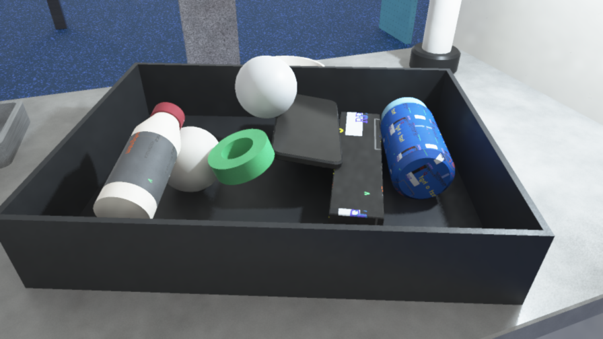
**I want to know how far the phone at x=309, y=133 is from the camera.
A) 18.0 inches
B) 10.7 inches
C) 50.9 inches
D) 30.2 inches**
A)

**Find the distance between the ball at x=193, y=161 and the camera.
A) 7.6 inches
B) 73.3 inches
C) 34.5 inches
D) 16.2 inches**
D)

**Give the depth of the jar at x=415, y=150 relative to the camera.
A) 16.2 inches
B) 32.6 inches**
A)

**For this image, determine the depth of the box at x=358, y=173.
A) 16.5 inches
B) 35.2 inches**
A)

**Depth comparison between point x=432, y=288 and point x=220, y=83: which is farther?
A) point x=220, y=83
B) point x=432, y=288**
A)

**Give the depth of point x=356, y=274 relative to the camera.
A) 40.8 inches
B) 19.0 inches
C) 12.9 inches
D) 27.8 inches**
C)

**What's the spatial distance between the phone at x=309, y=133 and the jar at x=415, y=150?
A) 4.4 inches
B) 2.1 inches
C) 9.1 inches**
A)

**What's the z-distance of point x=215, y=13 from the camera?
A) 84.2 inches
B) 58.2 inches
C) 40.3 inches**
A)

